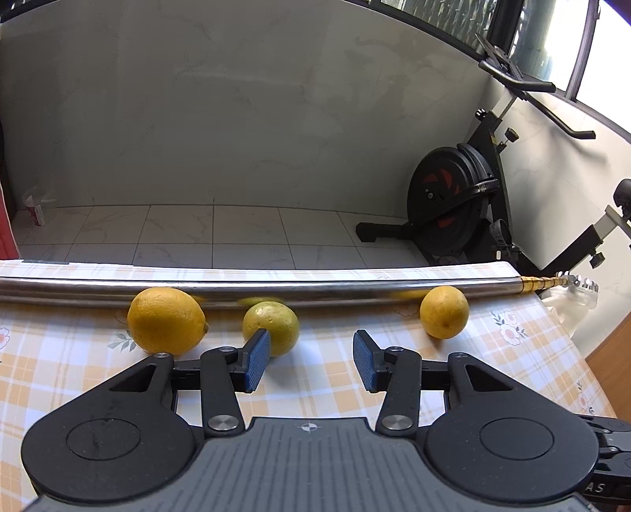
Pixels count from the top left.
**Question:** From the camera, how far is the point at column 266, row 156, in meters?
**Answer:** ~1.176 meters

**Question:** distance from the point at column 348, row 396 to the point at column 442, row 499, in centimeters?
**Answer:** ~20.9 centimeters

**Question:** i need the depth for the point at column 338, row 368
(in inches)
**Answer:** ~9.9 inches

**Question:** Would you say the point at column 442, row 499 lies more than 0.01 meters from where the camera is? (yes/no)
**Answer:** yes

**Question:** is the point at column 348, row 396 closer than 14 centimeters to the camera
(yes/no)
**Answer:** no

